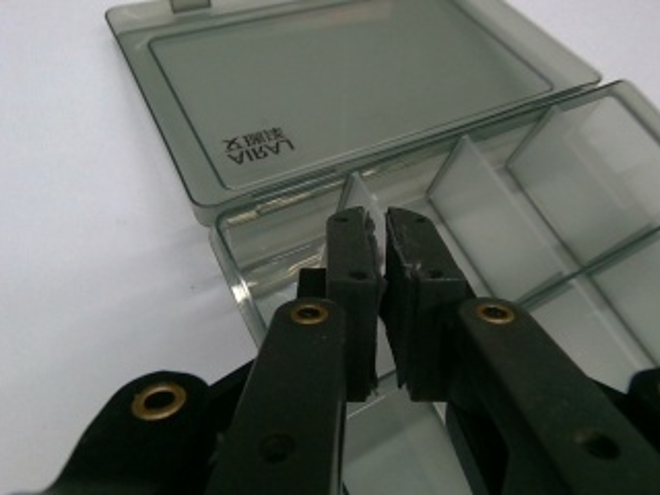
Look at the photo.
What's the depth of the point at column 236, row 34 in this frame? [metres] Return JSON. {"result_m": 0.224}
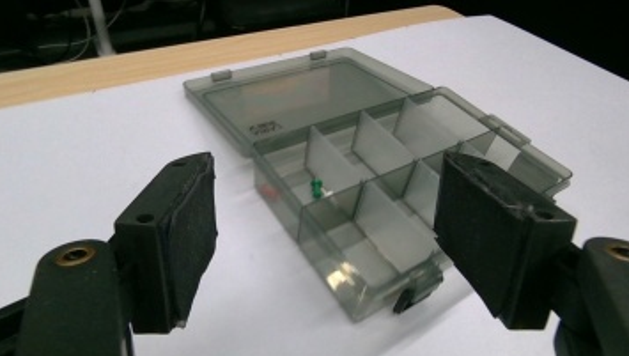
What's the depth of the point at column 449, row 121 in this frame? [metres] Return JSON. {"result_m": 0.347}
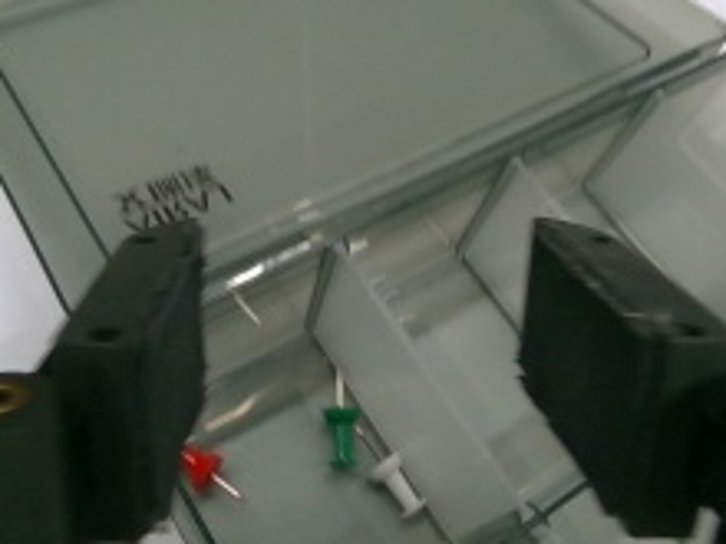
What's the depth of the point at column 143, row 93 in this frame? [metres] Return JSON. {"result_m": 0.199}
